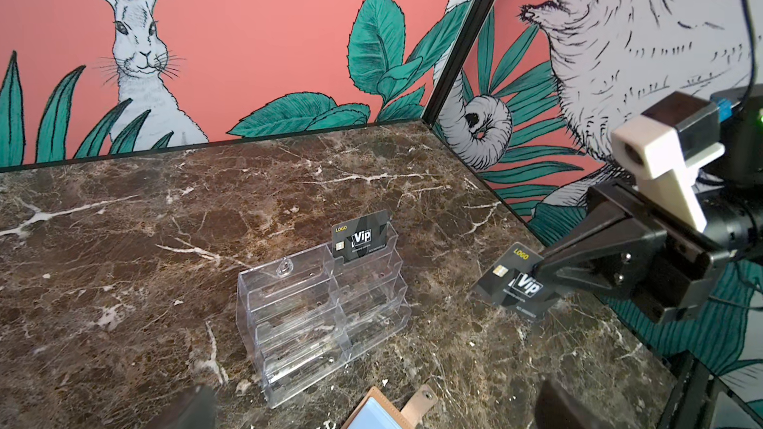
Q: Estimate the distance from the fingertips to the black Vip credit card @ [360, 237]. Answer in mm.
A: 319
